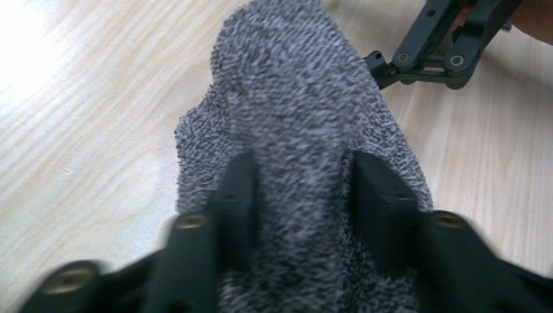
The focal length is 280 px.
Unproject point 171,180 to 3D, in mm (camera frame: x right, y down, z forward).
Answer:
(-51, 12, 138)

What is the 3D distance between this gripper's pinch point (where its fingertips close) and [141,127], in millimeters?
90

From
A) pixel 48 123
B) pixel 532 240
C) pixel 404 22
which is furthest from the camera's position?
pixel 404 22

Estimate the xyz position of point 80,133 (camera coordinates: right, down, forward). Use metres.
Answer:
(-0.097, -0.011, 0.139)

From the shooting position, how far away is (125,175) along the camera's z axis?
0.135 meters

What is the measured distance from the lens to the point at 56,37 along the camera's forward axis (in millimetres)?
161

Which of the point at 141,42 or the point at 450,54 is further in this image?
the point at 141,42

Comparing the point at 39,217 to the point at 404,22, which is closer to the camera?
the point at 39,217

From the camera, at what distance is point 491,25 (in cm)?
12.8

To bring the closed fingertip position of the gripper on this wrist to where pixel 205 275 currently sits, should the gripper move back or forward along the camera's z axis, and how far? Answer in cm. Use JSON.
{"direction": "back", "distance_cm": 6.1}

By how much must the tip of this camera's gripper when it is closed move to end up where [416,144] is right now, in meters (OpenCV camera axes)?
(0.077, -0.014, 0.062)

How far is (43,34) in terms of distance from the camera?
16.0 centimetres

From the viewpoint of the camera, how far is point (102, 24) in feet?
0.559

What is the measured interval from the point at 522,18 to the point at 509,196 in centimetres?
11.7

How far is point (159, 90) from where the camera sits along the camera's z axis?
158 mm

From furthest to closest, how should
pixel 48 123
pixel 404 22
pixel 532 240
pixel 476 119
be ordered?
pixel 404 22 > pixel 476 119 > pixel 532 240 > pixel 48 123

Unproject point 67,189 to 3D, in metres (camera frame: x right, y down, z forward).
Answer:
(-0.095, 0.015, 0.127)

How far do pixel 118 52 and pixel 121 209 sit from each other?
94 millimetres

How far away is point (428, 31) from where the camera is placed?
0.442ft

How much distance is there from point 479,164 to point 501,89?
7.9cm

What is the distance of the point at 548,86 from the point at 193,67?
0.274 metres

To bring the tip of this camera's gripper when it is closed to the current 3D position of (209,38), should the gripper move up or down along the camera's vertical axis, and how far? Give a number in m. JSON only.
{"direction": "up", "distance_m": 0.082}

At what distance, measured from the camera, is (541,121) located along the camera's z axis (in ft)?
0.673

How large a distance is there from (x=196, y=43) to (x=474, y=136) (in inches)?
7.54

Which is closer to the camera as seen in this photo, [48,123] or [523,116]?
[48,123]

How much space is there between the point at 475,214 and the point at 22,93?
0.253 m

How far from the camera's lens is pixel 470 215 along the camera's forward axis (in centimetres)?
16.0
